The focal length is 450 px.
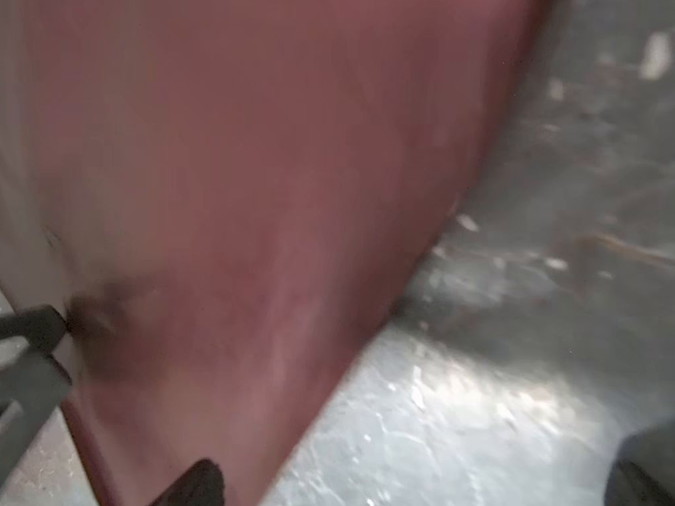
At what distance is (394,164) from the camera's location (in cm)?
10.7

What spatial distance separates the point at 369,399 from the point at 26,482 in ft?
0.97

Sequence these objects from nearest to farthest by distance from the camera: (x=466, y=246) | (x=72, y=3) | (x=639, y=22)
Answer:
(x=639, y=22) < (x=466, y=246) < (x=72, y=3)

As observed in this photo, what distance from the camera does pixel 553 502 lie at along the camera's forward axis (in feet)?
0.33

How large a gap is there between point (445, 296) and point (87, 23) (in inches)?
5.71

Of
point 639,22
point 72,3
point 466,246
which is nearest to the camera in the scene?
point 639,22

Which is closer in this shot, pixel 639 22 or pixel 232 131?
pixel 639 22

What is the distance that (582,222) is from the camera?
0.08 metres

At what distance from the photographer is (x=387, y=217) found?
4.39 inches

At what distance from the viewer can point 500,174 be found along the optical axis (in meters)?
0.09

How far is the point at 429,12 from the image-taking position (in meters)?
0.09

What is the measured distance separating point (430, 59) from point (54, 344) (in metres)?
0.21

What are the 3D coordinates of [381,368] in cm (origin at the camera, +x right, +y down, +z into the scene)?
(1.3, 2.9, 12.4)

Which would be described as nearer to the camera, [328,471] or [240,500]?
[328,471]

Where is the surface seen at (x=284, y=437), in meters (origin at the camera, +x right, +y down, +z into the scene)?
(-0.016, 0.057, 0.158)

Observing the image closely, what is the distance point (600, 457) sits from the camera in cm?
9.1

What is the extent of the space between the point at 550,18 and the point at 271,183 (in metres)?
0.08

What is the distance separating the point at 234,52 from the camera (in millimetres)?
123

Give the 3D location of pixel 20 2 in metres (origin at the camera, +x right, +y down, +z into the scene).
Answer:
(-0.114, -0.088, 0.186)

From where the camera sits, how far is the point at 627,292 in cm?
8.0

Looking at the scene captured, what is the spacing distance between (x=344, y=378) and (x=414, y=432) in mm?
25

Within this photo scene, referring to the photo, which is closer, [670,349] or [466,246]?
[670,349]

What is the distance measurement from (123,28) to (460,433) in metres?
0.15
